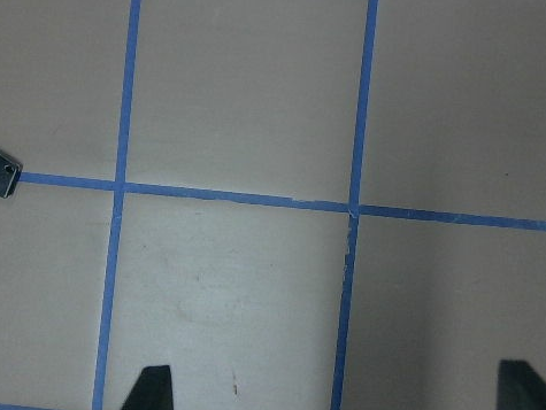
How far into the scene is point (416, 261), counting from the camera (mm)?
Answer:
539 millimetres
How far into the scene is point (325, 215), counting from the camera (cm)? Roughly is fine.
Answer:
54 centimetres
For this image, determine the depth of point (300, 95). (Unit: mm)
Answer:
538 millimetres
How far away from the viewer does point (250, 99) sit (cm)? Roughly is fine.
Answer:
54 centimetres
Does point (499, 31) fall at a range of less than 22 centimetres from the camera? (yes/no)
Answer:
no
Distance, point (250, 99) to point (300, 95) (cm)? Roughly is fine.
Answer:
5 centimetres
